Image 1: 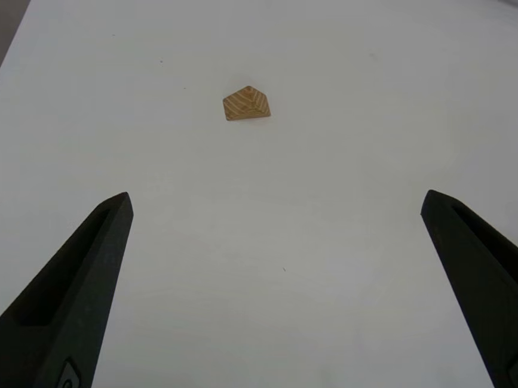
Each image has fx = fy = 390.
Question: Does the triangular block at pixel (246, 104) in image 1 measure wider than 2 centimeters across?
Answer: Yep

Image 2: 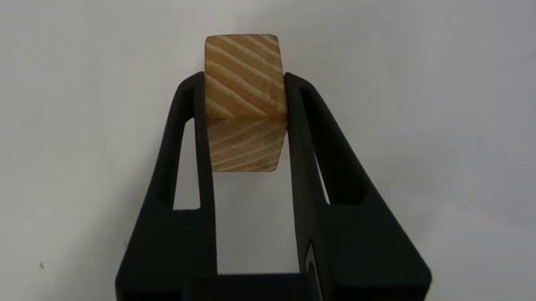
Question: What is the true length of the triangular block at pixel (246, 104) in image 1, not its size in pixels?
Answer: About 4.7 centimeters

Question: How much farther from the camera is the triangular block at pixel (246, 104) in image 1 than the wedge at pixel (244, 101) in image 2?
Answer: 26.7 centimeters

